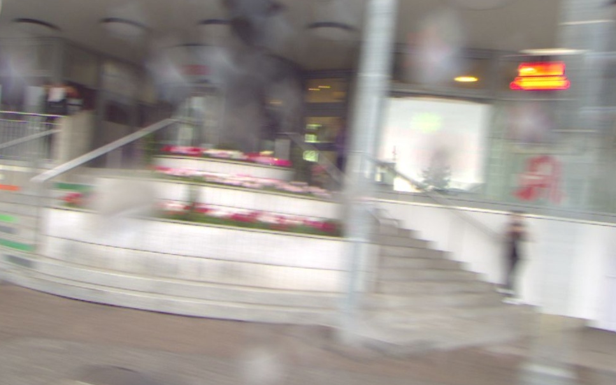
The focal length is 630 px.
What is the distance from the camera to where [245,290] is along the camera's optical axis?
8.19 m

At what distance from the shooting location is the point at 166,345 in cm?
638

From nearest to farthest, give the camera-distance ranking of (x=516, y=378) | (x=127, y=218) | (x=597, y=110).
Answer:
(x=597, y=110)
(x=516, y=378)
(x=127, y=218)

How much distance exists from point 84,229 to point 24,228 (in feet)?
8.08

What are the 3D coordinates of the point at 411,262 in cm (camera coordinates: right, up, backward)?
(183, -121, -1108)

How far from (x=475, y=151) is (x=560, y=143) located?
9276 millimetres

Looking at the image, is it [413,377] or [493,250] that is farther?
[493,250]

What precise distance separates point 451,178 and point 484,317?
3.20 meters

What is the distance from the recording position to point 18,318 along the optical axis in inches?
268

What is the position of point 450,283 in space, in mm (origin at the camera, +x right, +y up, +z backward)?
(2543, -1570, -11242)

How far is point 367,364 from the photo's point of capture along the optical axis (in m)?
6.79

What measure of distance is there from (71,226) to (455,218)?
751 centimetres

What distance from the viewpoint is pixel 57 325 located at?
22.0 ft

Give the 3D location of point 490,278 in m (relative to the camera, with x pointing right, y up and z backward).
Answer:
(3.68, -1.68, -12.78)

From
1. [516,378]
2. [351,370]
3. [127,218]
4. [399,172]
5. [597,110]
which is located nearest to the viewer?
[597,110]

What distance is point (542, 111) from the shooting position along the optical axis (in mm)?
3969

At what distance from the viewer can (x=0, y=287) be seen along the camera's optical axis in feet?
27.0

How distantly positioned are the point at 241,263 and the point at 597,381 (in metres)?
4.67

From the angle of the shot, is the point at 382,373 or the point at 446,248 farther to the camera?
the point at 446,248

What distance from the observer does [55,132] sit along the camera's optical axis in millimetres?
12669

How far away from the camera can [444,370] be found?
278 inches

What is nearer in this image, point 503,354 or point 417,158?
point 503,354

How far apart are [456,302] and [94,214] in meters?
6.02
